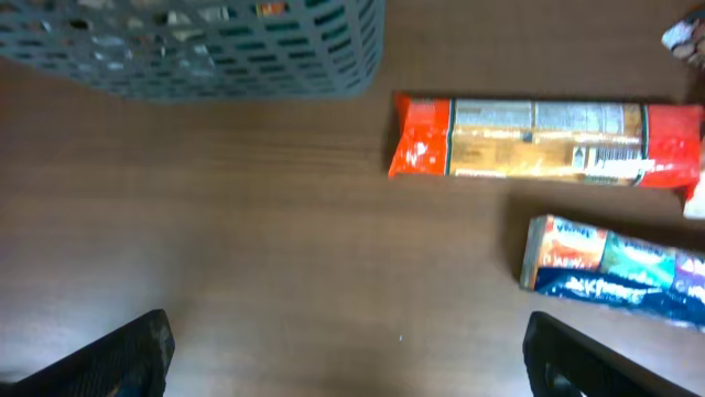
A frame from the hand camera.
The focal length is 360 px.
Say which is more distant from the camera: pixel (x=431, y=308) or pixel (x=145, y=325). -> Pixel (x=431, y=308)
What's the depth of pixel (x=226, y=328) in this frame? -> 430 millimeters
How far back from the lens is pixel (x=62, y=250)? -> 485 millimeters
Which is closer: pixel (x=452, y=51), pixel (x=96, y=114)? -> Pixel (x=452, y=51)
